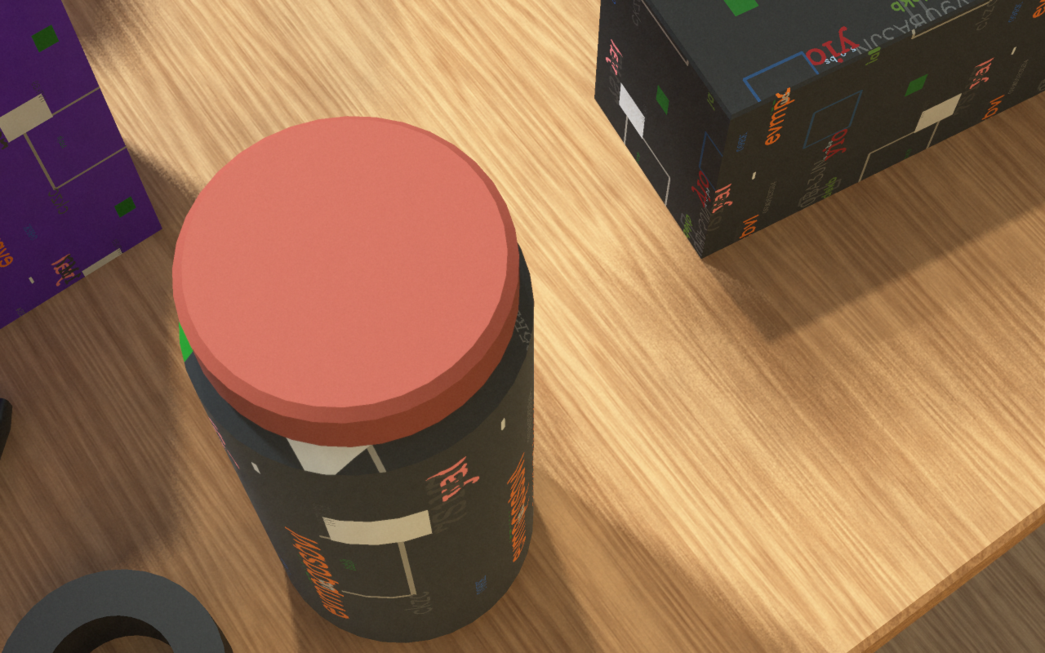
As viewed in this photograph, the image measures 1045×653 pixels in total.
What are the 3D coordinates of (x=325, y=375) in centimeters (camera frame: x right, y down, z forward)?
(-3.3, 0.8, 25.6)

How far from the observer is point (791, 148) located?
396 millimetres

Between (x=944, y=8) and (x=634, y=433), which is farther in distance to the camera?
(x=634, y=433)

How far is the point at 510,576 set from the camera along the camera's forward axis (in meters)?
0.377

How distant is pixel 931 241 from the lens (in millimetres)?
431

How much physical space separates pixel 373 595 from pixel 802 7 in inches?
6.89

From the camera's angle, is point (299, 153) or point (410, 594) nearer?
point (299, 153)

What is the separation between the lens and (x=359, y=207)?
27.0 centimetres

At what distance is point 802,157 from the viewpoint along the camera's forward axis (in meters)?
0.405

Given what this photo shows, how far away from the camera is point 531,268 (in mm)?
428

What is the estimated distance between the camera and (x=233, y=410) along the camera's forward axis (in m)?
0.272

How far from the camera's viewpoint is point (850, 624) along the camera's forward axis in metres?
0.385

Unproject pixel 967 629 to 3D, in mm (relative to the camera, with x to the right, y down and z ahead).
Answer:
(365, 249, 1269)

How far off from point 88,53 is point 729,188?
7.81 inches

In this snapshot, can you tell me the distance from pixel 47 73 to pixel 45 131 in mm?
19

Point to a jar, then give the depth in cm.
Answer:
(368, 367), 25.7 cm

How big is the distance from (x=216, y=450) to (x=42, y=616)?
0.206ft

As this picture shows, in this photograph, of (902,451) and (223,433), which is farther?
(902,451)
